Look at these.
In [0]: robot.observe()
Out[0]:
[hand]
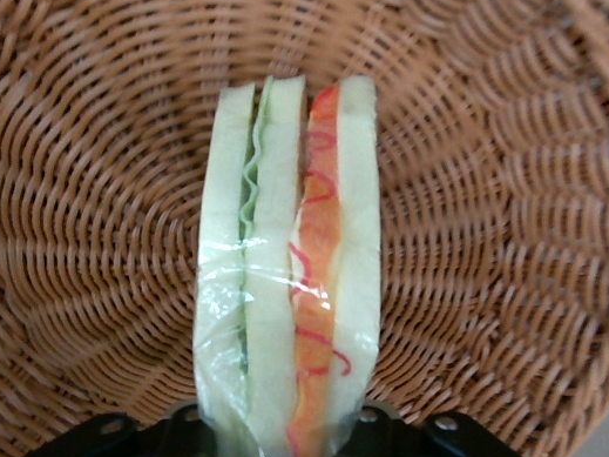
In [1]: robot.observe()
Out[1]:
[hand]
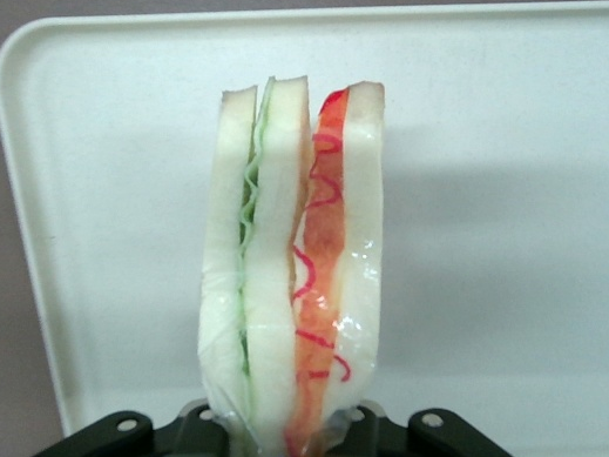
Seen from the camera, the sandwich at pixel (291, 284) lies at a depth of 10.9cm.
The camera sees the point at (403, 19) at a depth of 21.7cm.
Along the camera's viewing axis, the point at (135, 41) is 22.3cm out.
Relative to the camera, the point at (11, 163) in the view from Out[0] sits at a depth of 18.0cm.
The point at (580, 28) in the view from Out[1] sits 21.5cm from the camera.
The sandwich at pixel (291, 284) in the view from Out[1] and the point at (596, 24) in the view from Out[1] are 21.2cm apart.
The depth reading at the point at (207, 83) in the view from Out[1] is 22.7cm.
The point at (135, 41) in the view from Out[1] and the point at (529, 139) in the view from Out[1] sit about 20.2cm from each other.
